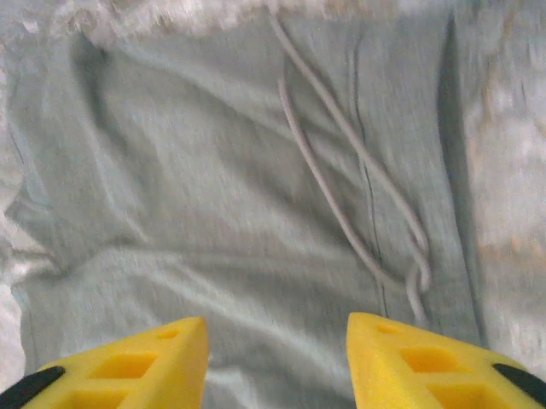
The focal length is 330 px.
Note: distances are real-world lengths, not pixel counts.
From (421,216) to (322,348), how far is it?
112mm

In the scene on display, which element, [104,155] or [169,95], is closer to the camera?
[169,95]

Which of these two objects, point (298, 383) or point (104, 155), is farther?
point (104, 155)

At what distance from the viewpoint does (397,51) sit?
0.211m

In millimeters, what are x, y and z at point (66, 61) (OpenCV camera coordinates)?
(-228, -157, 361)

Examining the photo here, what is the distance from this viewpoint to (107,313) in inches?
12.92

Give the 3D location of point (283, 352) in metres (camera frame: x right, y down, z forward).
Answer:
(0.007, 0.108, 0.243)

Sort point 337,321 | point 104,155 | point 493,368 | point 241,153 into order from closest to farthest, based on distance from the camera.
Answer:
point 493,368
point 337,321
point 241,153
point 104,155

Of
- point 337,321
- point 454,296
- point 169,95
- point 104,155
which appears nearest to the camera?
point 454,296

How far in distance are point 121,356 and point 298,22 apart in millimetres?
243

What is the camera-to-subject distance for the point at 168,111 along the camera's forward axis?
0.969 feet

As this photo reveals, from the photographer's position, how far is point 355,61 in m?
0.223

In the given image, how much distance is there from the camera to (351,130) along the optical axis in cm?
22.3

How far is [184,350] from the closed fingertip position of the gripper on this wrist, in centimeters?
2.9

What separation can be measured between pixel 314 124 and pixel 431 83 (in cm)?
7.7

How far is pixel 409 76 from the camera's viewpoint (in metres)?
0.208

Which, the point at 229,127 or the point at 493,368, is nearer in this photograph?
the point at 493,368

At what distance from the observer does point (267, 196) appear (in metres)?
0.251

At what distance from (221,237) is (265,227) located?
41 millimetres

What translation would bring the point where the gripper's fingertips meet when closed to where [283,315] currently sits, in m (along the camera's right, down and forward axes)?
(0.006, 0.046, 0.150)

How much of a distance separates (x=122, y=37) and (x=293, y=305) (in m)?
0.299

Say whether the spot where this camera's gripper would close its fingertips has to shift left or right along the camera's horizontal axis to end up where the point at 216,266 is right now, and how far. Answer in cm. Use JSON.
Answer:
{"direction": "left", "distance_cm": 4.8}

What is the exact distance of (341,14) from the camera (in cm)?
22.7

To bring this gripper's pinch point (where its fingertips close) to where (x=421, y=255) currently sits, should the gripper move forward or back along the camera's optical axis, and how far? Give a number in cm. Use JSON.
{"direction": "forward", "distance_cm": 11.0}

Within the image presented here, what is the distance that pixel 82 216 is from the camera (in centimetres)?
34.7

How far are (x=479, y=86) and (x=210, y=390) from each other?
287mm

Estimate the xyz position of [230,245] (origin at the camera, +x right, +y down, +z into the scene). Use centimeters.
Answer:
(-3.4, 3.3, 26.5)
